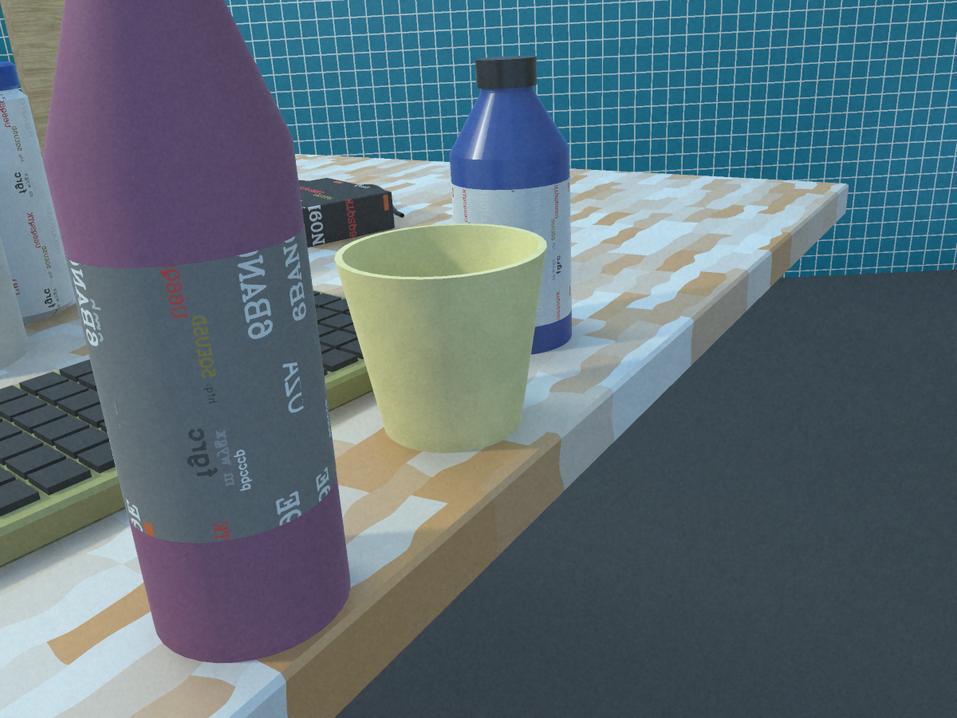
Compare the depth of point 663,79 and the bottle at 518,179; which is closer to the camera?
=> The bottle at 518,179.
From where the camera stands, is the cup at 446,329 or point 422,709 closer?
=> The cup at 446,329.
Going by depth from the camera, is point 133,224 the nearer one relative to point 868,117? Answer yes or no.
=> Yes.
what is distance between point 868,117 and the cup at 446,329
=> 269.4 centimeters.
